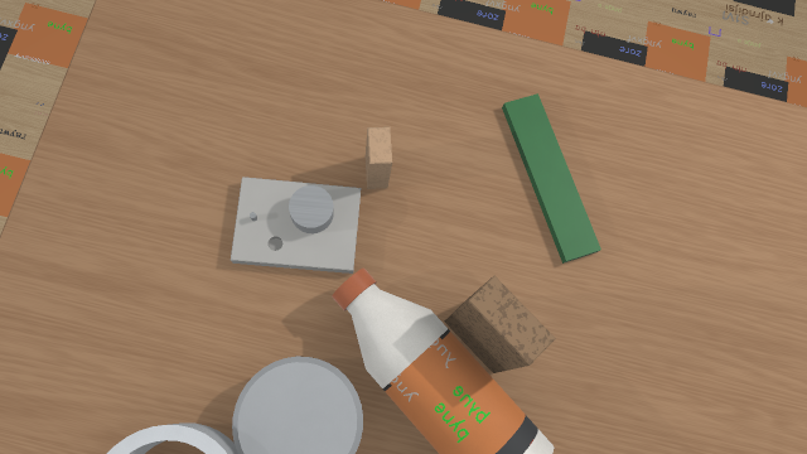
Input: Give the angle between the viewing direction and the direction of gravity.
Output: 15°.
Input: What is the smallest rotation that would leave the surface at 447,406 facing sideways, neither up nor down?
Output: 73°.
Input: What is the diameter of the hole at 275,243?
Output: 0.011 meters.
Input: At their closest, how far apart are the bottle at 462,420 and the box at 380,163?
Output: 0.068 meters.
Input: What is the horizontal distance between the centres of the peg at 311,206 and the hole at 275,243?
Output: 0.035 meters.
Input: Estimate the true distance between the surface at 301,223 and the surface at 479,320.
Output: 0.149 meters.
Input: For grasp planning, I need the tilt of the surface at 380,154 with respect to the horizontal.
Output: 0°.
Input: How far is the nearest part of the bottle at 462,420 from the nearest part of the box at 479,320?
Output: 0.007 meters.
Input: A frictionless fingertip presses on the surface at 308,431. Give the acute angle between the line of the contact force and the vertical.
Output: 0°.
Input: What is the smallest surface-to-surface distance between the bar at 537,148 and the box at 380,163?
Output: 0.103 meters.
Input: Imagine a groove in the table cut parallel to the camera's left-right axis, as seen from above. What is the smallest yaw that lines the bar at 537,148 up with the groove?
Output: 72°.
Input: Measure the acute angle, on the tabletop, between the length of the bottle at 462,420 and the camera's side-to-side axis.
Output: 48°.
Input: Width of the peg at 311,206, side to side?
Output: 0.032 meters.
